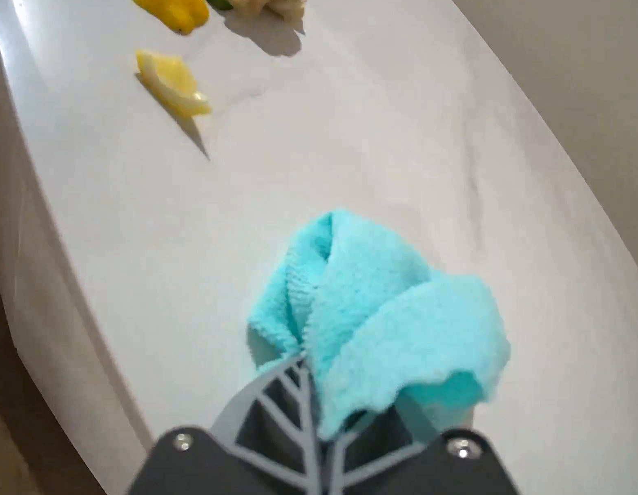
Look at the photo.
Prompt: Say the depth of the pale lemon wedge @ (171, 84). (in centimetres) Roughly is fine.
Response: 15

Prompt: Now find how far the surface at (619, 148) is from the deeper yellow wedge @ (171, 4). (in centimetres) Roughly is fine.
Response: 95

Prompt: Guess how far the deeper yellow wedge @ (171, 4) is from the lens. (in centimetres) Roughly is fine.
Response: 18

Prompt: How much distance lies between the pale lemon wedge @ (171, 84) and the surface at (171, 231), point to point in centimetres? Roughly is fine.
Response: 6

Prompt: At what distance from the camera does the surface at (317, 121) appear in centimetres? Roughly is fine.
Response: 22

Prompt: How far off is the surface at (619, 148) from whoever took this picture in centimetres? Roughly is fine.
Response: 79

Prompt: Estimate the camera's range to the surface at (467, 114). (in centimetres) Roughly is fine.
Response: 40

